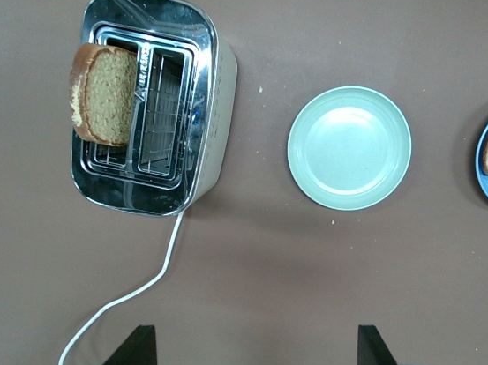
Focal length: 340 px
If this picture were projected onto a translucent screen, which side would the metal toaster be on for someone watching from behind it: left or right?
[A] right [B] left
[A] right
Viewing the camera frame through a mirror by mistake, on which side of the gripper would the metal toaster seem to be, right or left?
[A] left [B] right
[B] right
